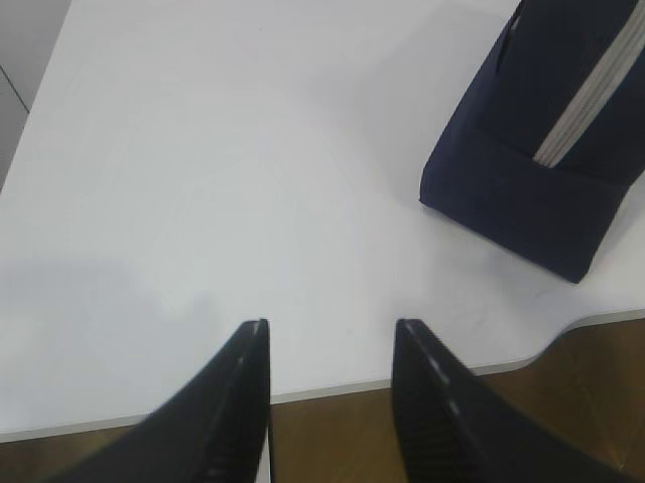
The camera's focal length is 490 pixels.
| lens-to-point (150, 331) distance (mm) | 368 |
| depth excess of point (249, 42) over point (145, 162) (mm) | 112 |
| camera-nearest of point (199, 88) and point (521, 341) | point (521, 341) |
